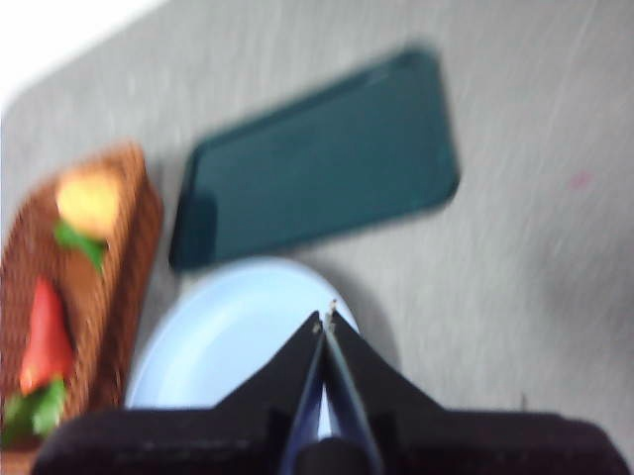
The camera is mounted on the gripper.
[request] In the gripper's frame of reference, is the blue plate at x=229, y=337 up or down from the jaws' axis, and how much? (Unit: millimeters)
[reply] down: 126 millimeters
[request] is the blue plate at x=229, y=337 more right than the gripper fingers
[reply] no
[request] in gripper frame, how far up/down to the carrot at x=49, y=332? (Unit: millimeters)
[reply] down: 168 millimeters
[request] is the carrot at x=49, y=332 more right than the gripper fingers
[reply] no
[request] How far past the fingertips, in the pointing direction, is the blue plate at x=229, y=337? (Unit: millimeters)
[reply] around 190 millimeters
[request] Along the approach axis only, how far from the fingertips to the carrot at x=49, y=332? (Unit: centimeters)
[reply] around 26.3 centimeters
